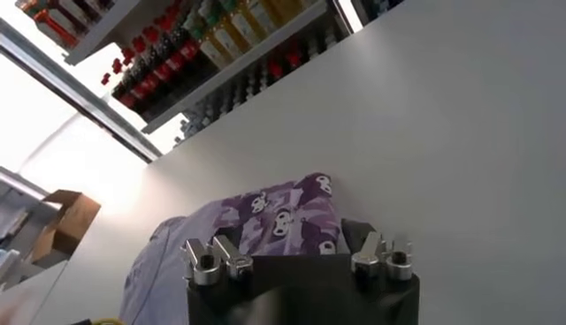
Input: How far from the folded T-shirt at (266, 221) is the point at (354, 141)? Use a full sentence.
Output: A straight line from the point at (354, 141) to the folded T-shirt at (266, 221) would be 12.1 centimeters long.
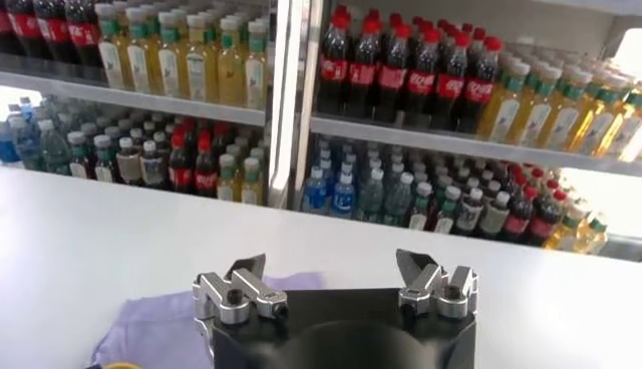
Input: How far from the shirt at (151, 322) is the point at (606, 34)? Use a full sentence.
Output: A straight line from the point at (606, 34) to the shirt at (151, 322) would be 140.9 centimeters long.
